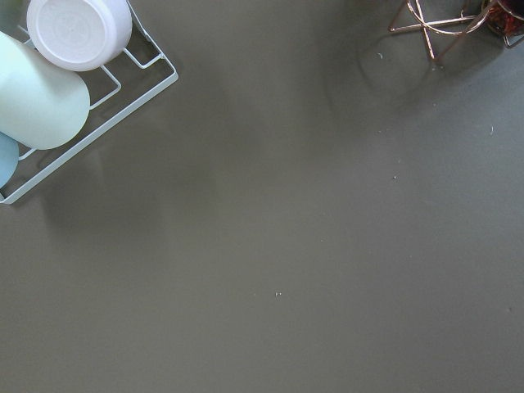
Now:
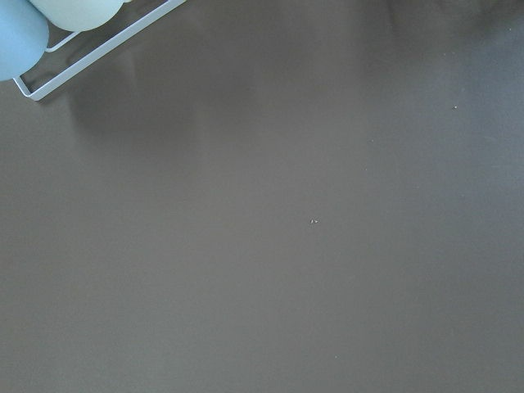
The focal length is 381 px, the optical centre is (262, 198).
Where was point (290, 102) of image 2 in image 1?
[246, 185]
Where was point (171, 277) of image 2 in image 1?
[147, 361]
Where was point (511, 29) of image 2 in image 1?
[435, 104]
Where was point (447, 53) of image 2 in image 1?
[382, 130]
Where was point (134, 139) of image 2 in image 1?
[105, 231]
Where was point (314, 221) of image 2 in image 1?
[279, 293]
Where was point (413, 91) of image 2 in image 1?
[355, 166]
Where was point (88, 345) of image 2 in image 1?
out of view
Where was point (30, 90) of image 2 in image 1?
[4, 195]
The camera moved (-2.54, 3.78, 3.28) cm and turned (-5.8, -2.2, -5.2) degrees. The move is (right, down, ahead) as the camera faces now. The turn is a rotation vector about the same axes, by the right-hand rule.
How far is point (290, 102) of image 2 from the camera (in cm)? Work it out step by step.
In image 1: (246, 185)
Lens distortion: small
Corrected for the turn = (246, 185) rotated by (5.8, 2.2, 5.2) degrees = (264, 145)
Disparity in y = 145 - 102 = 43 px
Pixels from centre = 145 - 198 = -53 px
Depth = (focal length * move down - pixels from centre * move ahead) / disparity = (381 * 3.78 - (-53) * 3.28) / 43 = (1440.18 - (-173.84)) / 43 = 1614.02 / 43 = 37.5 cm
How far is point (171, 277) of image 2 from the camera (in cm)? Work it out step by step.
In image 1: (147, 361)
Lens distortion: small
Corrected for the turn = (147, 361) rotated by (5.8, 2.2, 5.2) degrees = (155, 306)
Disparity in y = 306 - 277 = 29 px
Pixels from centre = 306 - 198 = 108 px
Depth = (focal length * move down - pixels from centre * move ahead) / disparity = (381 * 3.78 - 108 * 3.28) / 29 = (1440.18 - 354.24) / 29 = 1085.94 / 29 = 37.4 cm
